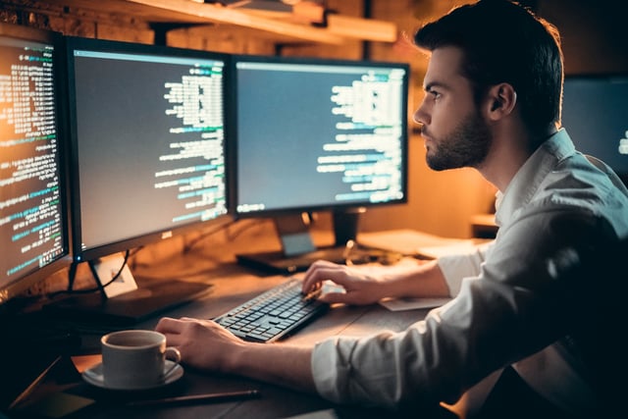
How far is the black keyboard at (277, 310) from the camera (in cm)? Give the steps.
Edges: (213, 320), (327, 305)
Actual size ≈ 22.1 cm
Size in pixels = sqrt((327 - 213)^2 + (320 - 305)^2) = 115 px
Focal length ≈ 710 px
Distance = focal length * actual size / size in pixels = 710 * 22.1 / 115 = 136.4 cm
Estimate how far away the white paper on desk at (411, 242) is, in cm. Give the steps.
Edges: (357, 235), (471, 250)
Actual size ≈ 33.9 cm
Size in pixels = sqrt((471 - 357)^2 + (250 - 235)^2) = 115 px
Distance = focal length * actual size / size in pixels = 710 * 33.9 / 115 = 209.3 cm
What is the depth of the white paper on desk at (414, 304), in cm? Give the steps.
Edges: (379, 303), (450, 300)
Actual size ≈ 15.3 cm
Size in pixels = sqrt((450 - 379)^2 + (303 - 300)^2) = 71 px
Distance = focal length * actual size / size in pixels = 710 * 15.3 / 71 = 153.0 cm
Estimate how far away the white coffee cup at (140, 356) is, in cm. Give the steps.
Edges: (101, 359), (180, 359)
Actual size ≈ 11.1 cm
Size in pixels = 180 - 101 = 79 px
Distance = focal length * actual size / size in pixels = 710 * 11.1 / 79 = 99.8 cm
